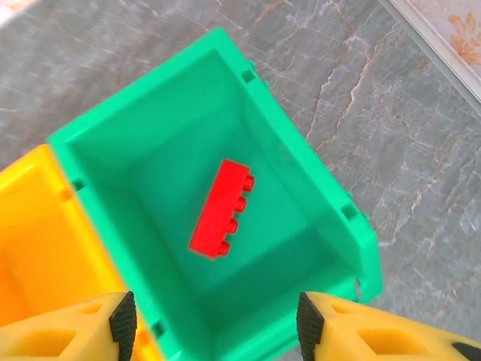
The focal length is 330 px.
Where should a robot be, right or left of the green bin at (136,164), to pull it away from the side edge of the picture it's nearest?
right
Poking the green bin at (136,164) so it moves away from the image's vertical centre line: left or right side?
right
